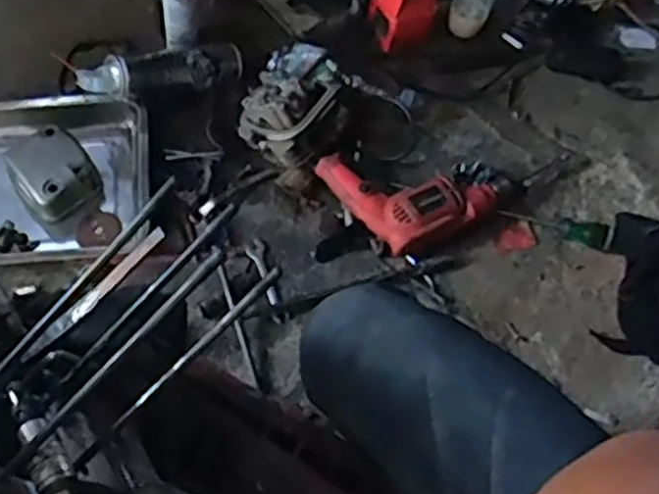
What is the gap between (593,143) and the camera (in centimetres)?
117.4

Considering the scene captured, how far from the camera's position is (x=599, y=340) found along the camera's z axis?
3.319 ft

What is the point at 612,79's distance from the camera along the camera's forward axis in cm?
124.6

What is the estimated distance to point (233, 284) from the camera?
1.000m

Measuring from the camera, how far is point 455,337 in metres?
0.647

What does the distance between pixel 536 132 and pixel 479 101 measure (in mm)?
98

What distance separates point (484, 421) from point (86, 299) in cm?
30.9

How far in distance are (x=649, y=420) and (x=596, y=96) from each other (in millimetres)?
521

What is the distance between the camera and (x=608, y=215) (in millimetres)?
1115

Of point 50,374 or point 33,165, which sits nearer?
point 50,374

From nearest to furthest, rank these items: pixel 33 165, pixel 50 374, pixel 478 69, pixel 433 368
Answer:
pixel 50 374, pixel 433 368, pixel 33 165, pixel 478 69

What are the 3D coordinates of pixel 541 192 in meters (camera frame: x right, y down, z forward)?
(0.297, -0.077, 1.122)

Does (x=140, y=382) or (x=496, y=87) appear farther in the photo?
(x=496, y=87)

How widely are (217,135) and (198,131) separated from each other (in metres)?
0.065

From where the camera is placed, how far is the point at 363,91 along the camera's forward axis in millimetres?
1148

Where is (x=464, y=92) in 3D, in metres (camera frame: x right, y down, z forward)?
(0.206, -0.239, 1.212)

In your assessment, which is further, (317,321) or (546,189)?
(546,189)

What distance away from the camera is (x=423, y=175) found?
114.6 centimetres

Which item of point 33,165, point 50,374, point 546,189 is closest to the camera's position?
point 50,374

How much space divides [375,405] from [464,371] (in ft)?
0.242

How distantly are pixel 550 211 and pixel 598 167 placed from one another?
0.110 m

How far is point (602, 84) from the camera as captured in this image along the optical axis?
1246mm

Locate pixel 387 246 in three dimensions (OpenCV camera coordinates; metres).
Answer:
(0.076, -0.001, 1.047)
